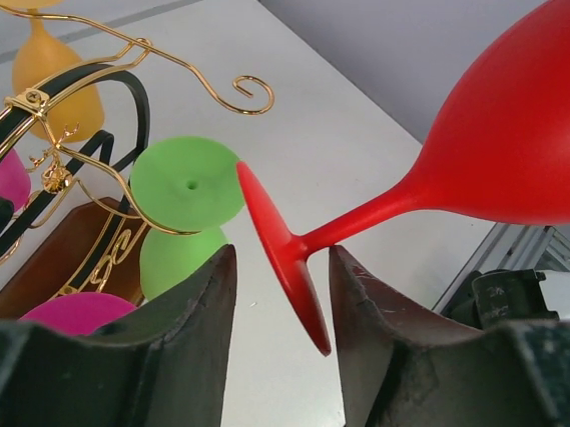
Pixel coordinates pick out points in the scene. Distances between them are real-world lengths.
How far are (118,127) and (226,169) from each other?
1.295ft

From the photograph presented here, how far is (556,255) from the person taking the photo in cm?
68.3

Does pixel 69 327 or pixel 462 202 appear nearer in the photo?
pixel 462 202

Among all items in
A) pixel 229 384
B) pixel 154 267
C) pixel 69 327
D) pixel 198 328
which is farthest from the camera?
pixel 229 384

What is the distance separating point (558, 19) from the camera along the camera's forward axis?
12.1 centimetres

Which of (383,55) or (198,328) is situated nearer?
(198,328)

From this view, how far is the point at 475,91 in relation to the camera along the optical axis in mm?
130

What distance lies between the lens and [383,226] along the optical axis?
617 millimetres

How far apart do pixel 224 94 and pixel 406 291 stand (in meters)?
0.439

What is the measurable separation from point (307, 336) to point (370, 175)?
0.299 metres

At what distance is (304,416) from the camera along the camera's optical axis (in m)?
0.456

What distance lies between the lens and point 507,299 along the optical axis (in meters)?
0.440

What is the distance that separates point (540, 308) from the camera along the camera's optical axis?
424 millimetres

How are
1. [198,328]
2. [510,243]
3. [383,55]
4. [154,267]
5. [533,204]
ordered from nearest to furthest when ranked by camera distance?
1. [198,328]
2. [533,204]
3. [154,267]
4. [510,243]
5. [383,55]

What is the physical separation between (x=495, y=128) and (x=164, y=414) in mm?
122

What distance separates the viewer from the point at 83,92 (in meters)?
0.412

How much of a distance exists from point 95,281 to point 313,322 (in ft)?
1.253

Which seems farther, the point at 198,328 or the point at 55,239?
the point at 55,239

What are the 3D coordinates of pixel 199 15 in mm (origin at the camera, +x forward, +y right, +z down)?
(763, -169, -394)

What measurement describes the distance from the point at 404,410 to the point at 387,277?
0.534 m

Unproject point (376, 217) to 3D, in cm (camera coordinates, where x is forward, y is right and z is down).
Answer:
(13.8, 3.2, 0.1)

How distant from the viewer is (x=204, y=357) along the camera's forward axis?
8.6 cm

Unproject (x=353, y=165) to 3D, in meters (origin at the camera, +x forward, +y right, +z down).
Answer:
(0.666, 0.116, -0.082)
